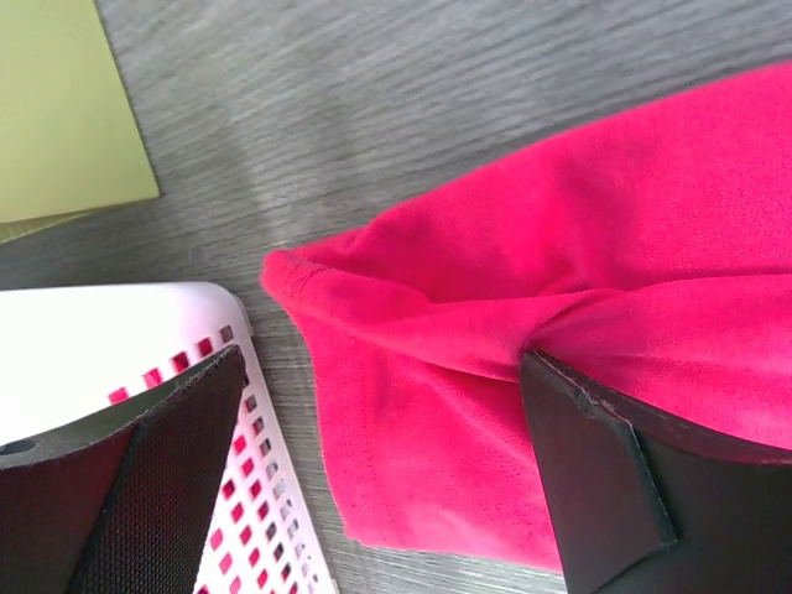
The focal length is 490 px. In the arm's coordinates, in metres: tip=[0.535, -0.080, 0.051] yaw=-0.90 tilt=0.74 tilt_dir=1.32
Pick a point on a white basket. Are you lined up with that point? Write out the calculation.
White basket: pixel (94, 345)
Going straight down, the gripper lands at: (391, 355)
Error right in the picture: about -0.073 m
Error up in the picture: about 0.007 m
Picture right, in the arm's axes = (cos(yaw), sin(yaw)) = (cos(-0.90), sin(-0.90)) = (0.622, -0.783)
Picture up, in the arm's axes = (-sin(yaw), cos(yaw)) = (0.783, 0.622)
Move = error right * picture right + error up * picture up = -0.073 * (0.622, -0.783) + 0.007 * (0.783, 0.622) = (-0.040, 0.062) m
Goal = tip + move = (0.535, -0.080) + (-0.040, 0.062) = (0.495, -0.018) m
Length of the move = sqrt((-0.040)^2 + 0.062^2) = 0.074 m
Lined up (within 0.02 m)? 0.074 >= 0.02, so no
